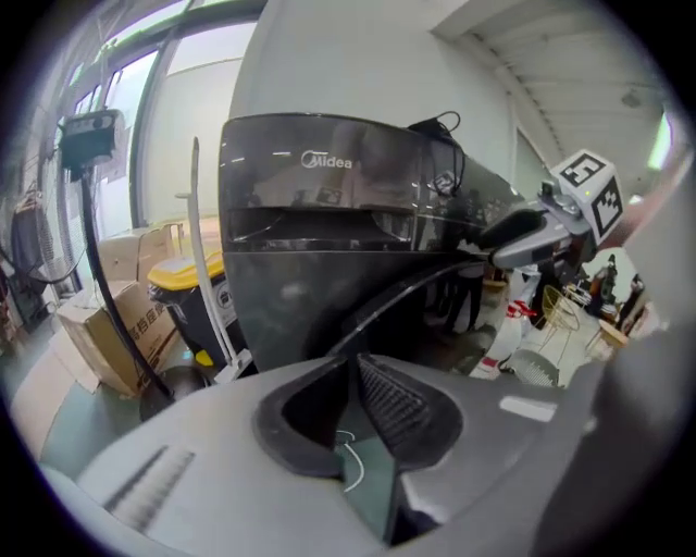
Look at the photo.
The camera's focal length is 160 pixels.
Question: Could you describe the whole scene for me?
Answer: A gripper with black textured fingers is in front of a large, glossy dark Midea appliance in a bright indoor room. Cardboard boxes, a bin and a device on a stand are on the left near tall windows. On the right are a cube with black-and-white markers, some chairs and other clutter further back.

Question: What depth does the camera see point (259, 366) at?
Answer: About 204mm

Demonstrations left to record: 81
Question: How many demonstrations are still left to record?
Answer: 81 demonstrations

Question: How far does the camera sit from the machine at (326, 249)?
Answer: About 160mm

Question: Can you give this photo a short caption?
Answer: Gripper facing a dark Midea appliance

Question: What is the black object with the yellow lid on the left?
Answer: A trash bin

